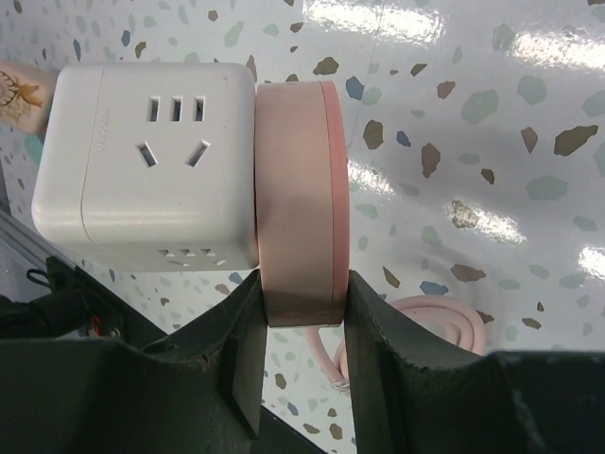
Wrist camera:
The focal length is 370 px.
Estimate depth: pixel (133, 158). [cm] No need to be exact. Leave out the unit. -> 10
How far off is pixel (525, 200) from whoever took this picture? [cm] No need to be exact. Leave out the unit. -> 21
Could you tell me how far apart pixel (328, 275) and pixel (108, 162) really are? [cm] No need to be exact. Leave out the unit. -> 7
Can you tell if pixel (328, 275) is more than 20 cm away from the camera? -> Nope
